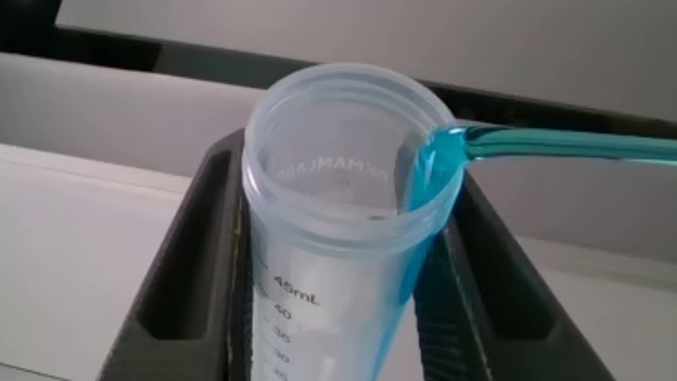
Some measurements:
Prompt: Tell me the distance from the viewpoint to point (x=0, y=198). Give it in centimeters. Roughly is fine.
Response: 96 cm

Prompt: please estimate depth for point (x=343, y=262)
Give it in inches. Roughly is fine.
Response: 4 in

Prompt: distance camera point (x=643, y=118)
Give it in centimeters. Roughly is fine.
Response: 151 cm

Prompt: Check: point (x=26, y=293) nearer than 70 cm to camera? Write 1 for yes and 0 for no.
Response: 0

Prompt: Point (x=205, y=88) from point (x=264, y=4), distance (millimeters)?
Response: 541 mm

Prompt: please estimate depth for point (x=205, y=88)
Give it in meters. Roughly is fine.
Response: 1.13 m

